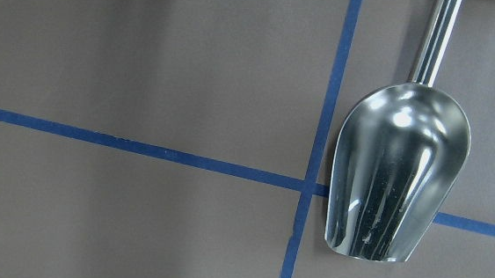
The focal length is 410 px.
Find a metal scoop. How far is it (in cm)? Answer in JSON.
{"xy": [394, 172], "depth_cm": 32.0}
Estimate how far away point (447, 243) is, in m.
0.35
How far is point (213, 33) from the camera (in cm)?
34.3
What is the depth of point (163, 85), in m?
0.35
